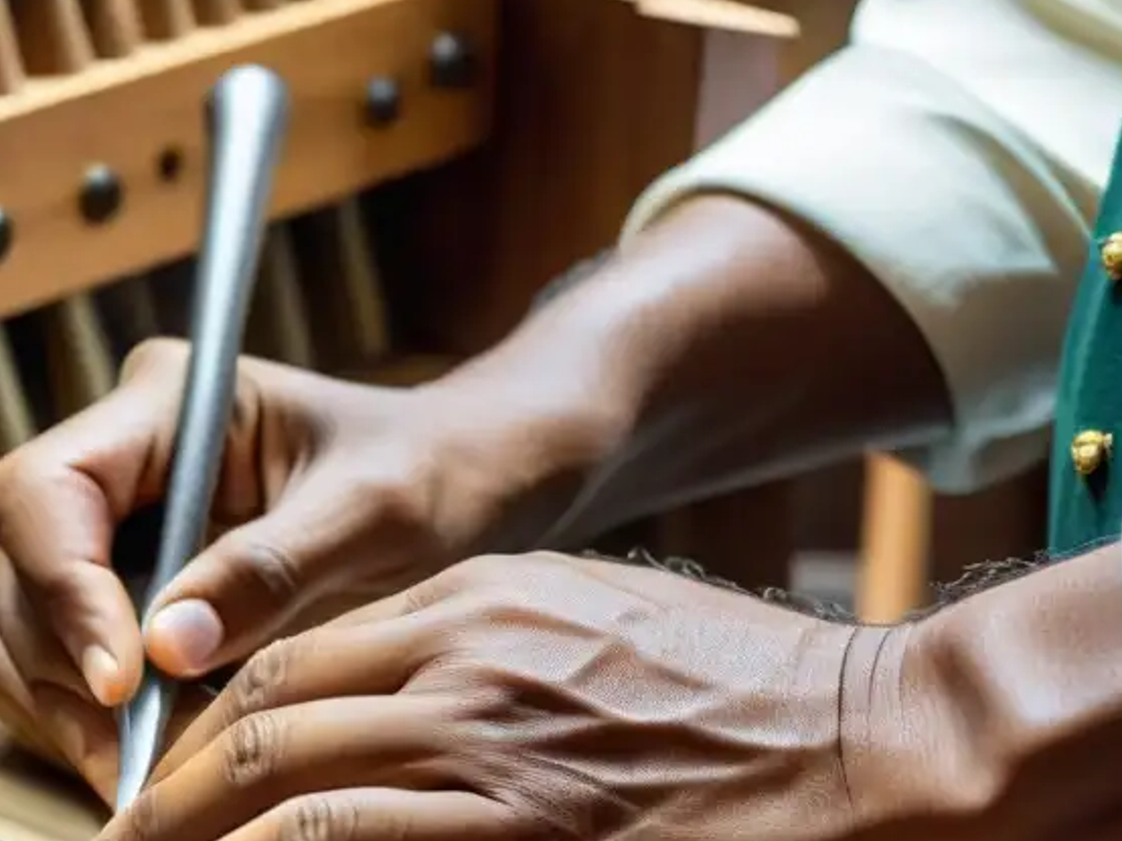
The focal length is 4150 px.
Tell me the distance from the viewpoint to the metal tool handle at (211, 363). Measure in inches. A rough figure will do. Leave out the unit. 39
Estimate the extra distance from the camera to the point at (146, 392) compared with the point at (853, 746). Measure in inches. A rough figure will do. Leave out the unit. 6
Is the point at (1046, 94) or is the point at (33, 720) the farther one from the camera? point at (1046, 94)
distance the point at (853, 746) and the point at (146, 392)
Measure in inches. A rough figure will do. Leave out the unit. 9
